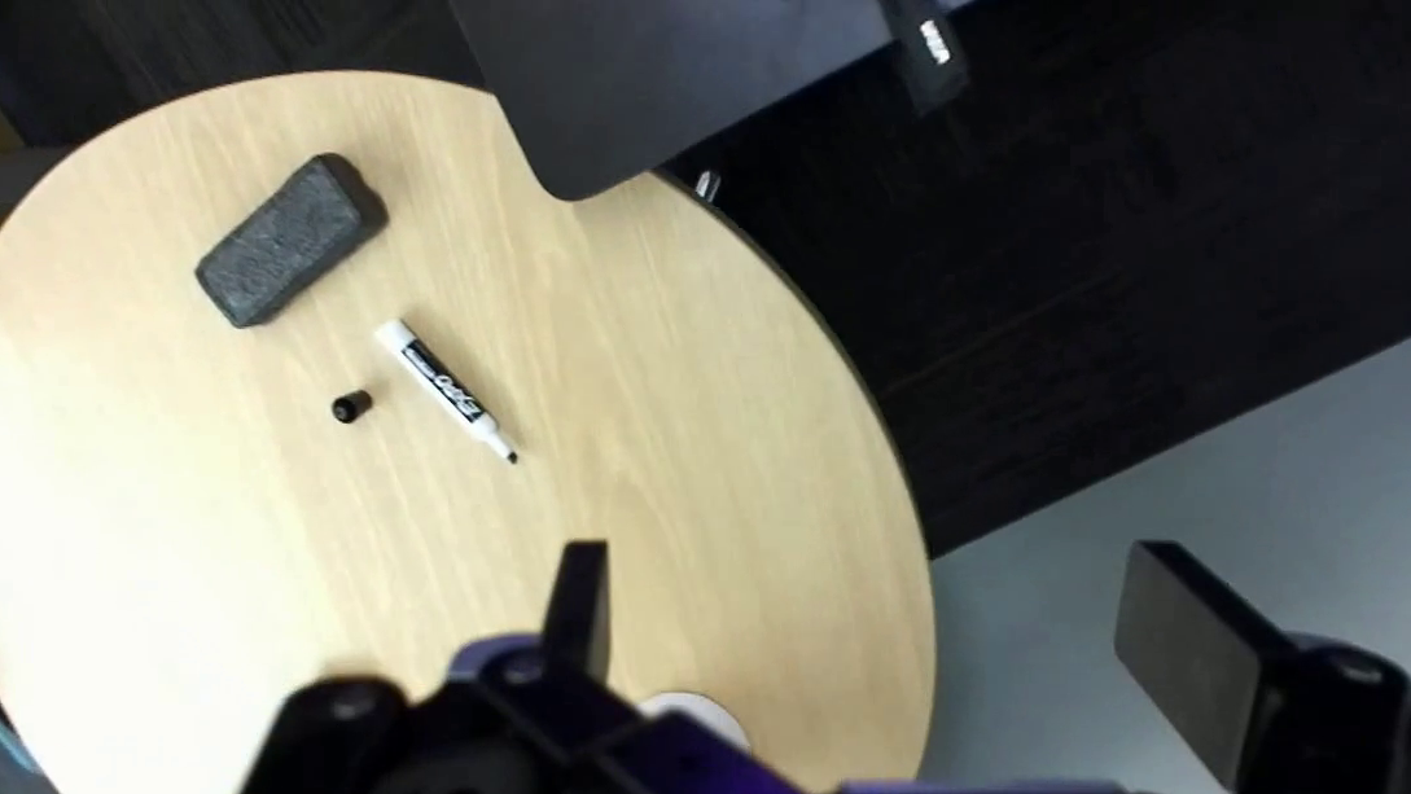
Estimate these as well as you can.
The depth of the uncapped white marker is 612 mm.
The width across the dark grey eraser works out to 55 mm.
The range from the camera to the round wooden table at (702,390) is 592 mm.
